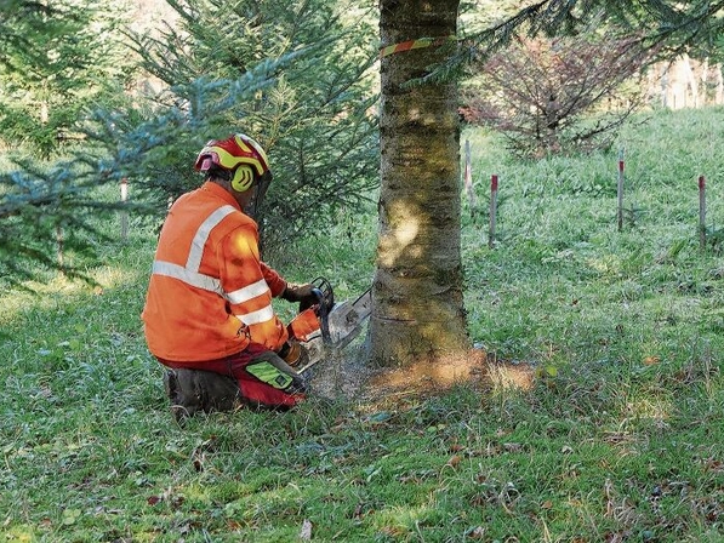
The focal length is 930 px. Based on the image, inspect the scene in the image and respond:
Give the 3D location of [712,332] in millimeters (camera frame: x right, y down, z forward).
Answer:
(2508, 438, 6640)

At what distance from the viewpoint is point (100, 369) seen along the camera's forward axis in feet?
21.0

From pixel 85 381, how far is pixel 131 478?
1779mm

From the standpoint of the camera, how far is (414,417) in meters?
5.05

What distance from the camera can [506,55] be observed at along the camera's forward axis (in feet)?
61.3

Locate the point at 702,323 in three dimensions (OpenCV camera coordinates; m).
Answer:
(2.52, 0.38, 6.85)

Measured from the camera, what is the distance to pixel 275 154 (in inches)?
366

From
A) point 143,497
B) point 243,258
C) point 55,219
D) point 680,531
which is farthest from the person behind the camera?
point 243,258

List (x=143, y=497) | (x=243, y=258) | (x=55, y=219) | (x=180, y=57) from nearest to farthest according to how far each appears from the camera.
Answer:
(x=55, y=219)
(x=143, y=497)
(x=243, y=258)
(x=180, y=57)

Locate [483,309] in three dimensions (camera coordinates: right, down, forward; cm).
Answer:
(103, 32, 788)

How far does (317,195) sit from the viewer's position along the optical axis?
1003 centimetres

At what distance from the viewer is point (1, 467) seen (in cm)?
487

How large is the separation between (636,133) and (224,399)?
1695 cm

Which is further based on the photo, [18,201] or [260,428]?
[260,428]

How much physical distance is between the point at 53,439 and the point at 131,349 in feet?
5.87

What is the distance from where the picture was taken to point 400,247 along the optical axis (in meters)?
5.55

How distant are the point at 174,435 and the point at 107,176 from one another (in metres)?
2.85

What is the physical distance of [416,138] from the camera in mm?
5425

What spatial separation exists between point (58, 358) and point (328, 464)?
9.63 ft

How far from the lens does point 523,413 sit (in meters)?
4.94

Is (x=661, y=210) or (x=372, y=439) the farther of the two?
(x=661, y=210)

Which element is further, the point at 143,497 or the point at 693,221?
the point at 693,221

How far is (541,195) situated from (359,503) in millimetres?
11095
